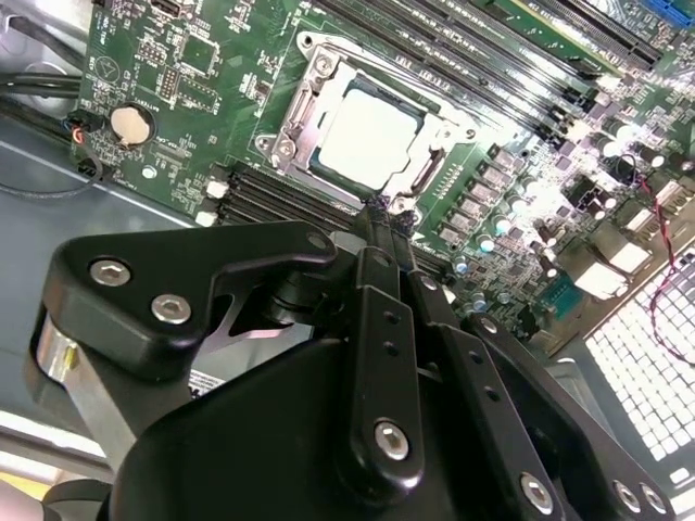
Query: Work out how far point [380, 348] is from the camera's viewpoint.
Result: 8.1 cm
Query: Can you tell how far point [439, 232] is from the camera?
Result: 25.1 cm
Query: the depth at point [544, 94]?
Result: 20.9 cm
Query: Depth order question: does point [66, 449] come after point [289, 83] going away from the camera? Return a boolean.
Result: false
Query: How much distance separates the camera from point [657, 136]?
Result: 21.9 cm
